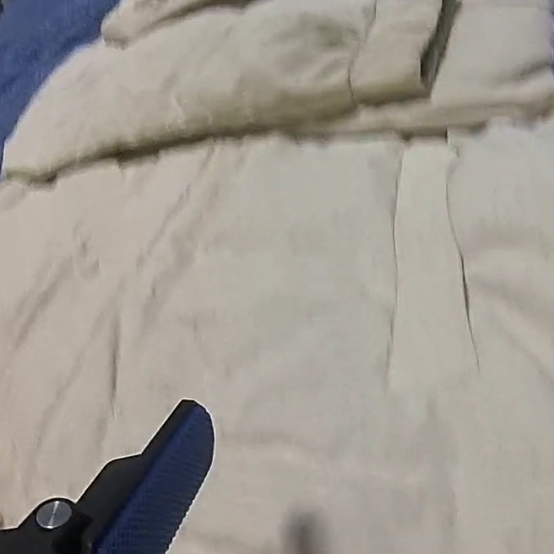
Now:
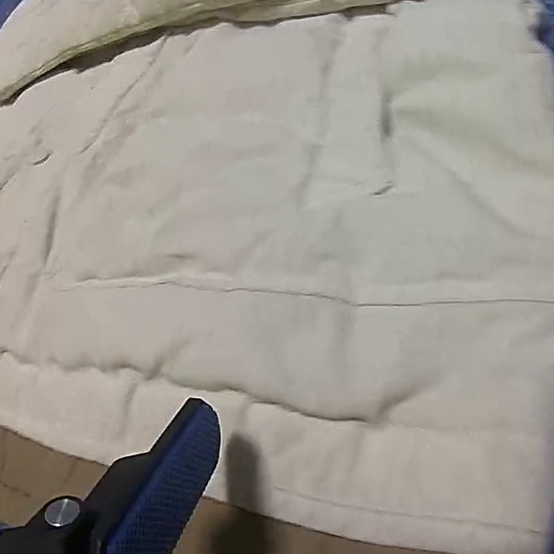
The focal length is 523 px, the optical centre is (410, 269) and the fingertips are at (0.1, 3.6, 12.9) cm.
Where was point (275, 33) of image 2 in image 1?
[334, 157]
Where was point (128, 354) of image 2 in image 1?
[232, 533]
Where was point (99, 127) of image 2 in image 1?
[151, 245]
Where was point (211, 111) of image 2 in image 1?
[274, 247]
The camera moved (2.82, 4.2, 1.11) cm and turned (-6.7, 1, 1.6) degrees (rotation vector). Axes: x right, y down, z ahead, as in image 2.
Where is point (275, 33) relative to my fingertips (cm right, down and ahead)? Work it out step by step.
Match in image 1: (334, 157)
Lens distortion: too large to triangulate
Depth ≈ 29.5 cm
Right of the camera ≈ -8.4 cm
Down from the camera ≈ -14.8 cm
From the fingertips = (right, down, depth) - fingertips = (-8.4, -14.8, 29.5) - (0.1, 3.6, 12.9) = (-8.5, -18.4, 16.6) cm
Is that point where the fingertips would close? no
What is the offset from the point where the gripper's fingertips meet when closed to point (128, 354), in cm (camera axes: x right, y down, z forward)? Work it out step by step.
Match in image 1: (232, 533)
Lens distortion: too large to triangulate
Depth ≈ 15.9 cm
Right of the camera ≈ -9.7 cm
Down from the camera ≈ 2.9 cm
From the fingertips = (right, down, depth) - fingertips = (-9.7, 2.9, 15.9) - (0.1, 3.6, 12.9) = (-9.8, -0.7, 3.0) cm
Is that point where the fingertips would close? no
